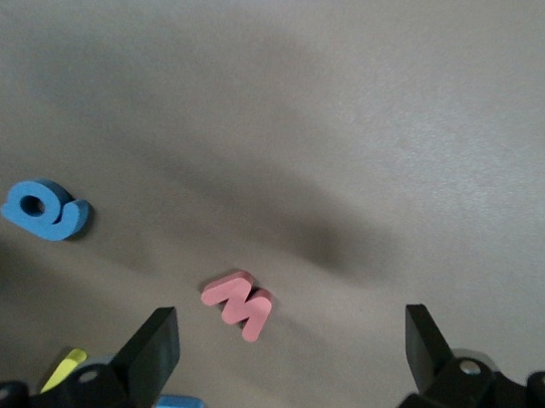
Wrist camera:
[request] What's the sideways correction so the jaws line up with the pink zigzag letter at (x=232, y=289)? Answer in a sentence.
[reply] Lining my fingers up with the pink zigzag letter at (x=232, y=289) takes a sideways move of 31 millimeters left.
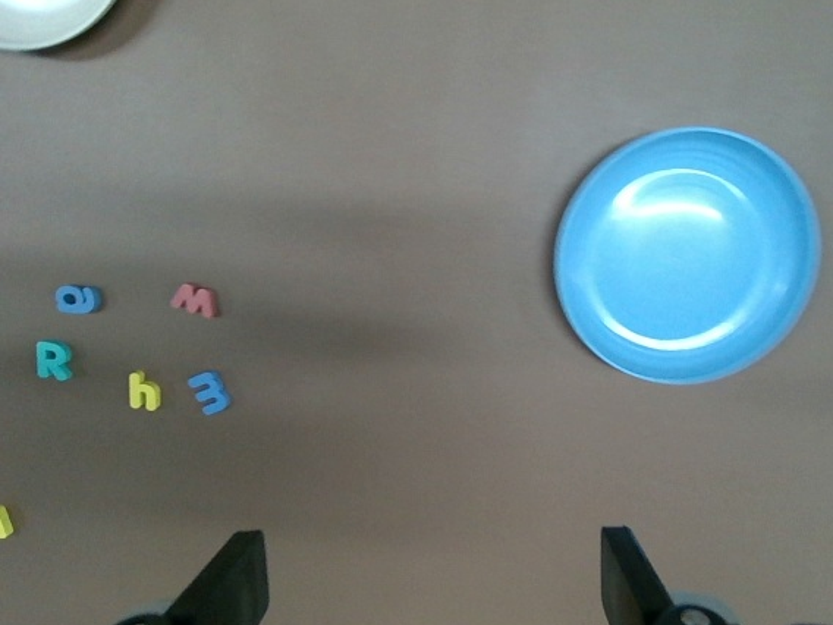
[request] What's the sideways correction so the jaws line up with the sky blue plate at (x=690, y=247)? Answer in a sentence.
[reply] Lining my fingers up with the sky blue plate at (x=690, y=247) takes a sideways move of 186 millimeters right.
